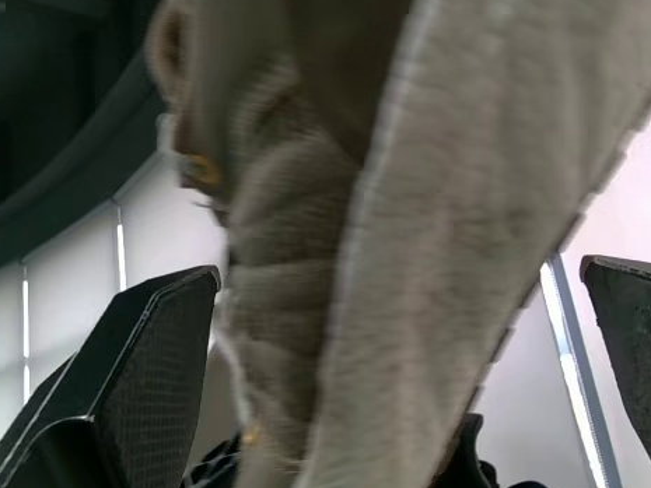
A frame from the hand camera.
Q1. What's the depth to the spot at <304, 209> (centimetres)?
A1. 9.3 cm

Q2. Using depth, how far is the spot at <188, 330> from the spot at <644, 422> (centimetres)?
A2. 7.6 cm

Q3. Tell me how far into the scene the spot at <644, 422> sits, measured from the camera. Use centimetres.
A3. 8.2 cm

